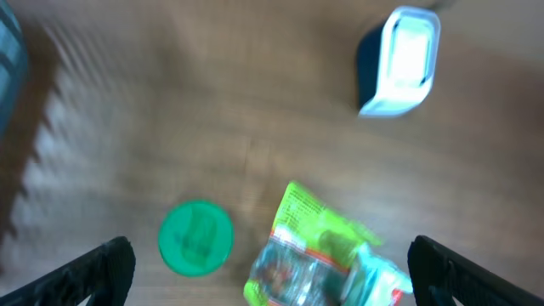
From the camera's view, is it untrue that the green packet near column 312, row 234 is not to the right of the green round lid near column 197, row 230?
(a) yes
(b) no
(a)
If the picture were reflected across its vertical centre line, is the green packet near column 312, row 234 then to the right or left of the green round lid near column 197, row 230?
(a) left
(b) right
(a)
